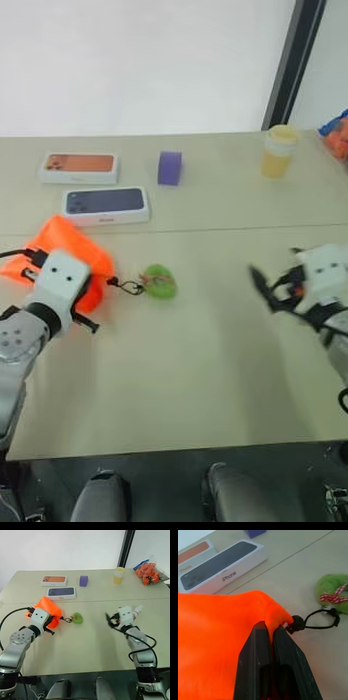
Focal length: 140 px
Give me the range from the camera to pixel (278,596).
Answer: about 20.5 centimetres
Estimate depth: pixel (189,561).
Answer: about 33.3 centimetres
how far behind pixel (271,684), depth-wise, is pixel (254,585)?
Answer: about 17.1 centimetres
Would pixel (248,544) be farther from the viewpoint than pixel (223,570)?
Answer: yes
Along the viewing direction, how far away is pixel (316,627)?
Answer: about 15.6 centimetres
